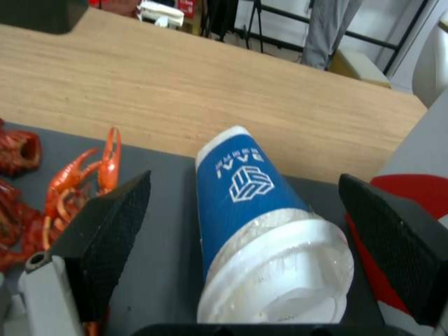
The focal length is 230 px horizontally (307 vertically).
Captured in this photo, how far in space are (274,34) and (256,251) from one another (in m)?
2.588

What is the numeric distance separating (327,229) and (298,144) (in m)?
0.200

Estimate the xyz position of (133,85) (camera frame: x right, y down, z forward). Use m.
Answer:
(-0.120, -0.083, 0.296)

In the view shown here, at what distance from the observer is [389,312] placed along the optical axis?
17.5 cm

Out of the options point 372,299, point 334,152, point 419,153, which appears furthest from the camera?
point 334,152

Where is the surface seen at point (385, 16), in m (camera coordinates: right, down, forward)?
(1.649, -1.177, 2.285)

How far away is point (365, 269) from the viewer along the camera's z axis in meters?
0.207

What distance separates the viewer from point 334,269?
10.8 centimetres

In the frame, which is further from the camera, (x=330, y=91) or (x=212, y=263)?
(x=330, y=91)

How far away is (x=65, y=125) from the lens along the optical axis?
0.765 ft

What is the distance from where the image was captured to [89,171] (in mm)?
185

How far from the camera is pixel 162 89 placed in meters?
0.305

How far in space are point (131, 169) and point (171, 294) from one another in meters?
0.101

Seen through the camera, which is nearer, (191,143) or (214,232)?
(214,232)

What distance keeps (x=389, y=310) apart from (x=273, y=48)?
2.398 metres

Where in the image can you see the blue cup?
(254, 224)

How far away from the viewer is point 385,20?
2.302 meters

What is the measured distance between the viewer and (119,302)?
0.509 feet
